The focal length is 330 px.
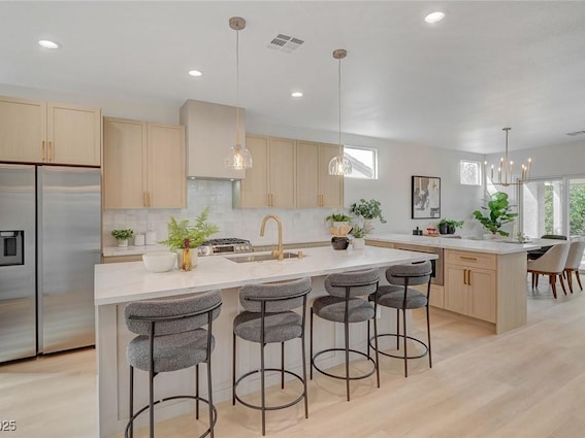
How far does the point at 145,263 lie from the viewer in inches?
88.0

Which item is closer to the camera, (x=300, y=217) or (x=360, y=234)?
(x=360, y=234)

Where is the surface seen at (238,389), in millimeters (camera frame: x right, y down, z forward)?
(-401, 1267, 2418)

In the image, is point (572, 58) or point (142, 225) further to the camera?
point (142, 225)

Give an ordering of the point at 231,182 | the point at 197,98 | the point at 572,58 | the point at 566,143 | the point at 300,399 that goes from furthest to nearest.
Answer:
the point at 566,143 > the point at 231,182 > the point at 197,98 > the point at 572,58 > the point at 300,399

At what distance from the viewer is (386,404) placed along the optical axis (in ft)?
7.56

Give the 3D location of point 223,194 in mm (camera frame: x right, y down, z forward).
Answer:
(-1009, -361, 4728)

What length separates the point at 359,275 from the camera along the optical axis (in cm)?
232

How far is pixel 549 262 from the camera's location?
486 centimetres

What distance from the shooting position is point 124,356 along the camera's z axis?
6.54 feet

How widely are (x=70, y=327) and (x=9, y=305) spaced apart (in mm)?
544

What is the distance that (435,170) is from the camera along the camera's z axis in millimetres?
7302

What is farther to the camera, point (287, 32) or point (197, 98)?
point (197, 98)

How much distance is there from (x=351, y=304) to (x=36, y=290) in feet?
9.66

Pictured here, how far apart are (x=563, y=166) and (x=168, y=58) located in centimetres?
784

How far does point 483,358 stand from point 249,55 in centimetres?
348

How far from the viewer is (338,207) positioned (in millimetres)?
5524

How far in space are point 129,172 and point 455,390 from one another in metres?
3.89

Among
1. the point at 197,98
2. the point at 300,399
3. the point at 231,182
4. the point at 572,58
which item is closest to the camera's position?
the point at 300,399

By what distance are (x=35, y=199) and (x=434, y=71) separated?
406 cm

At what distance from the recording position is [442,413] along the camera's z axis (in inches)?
86.8

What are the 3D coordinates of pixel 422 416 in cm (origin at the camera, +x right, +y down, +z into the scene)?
(86, 131, 217)

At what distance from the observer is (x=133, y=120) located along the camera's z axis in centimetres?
391
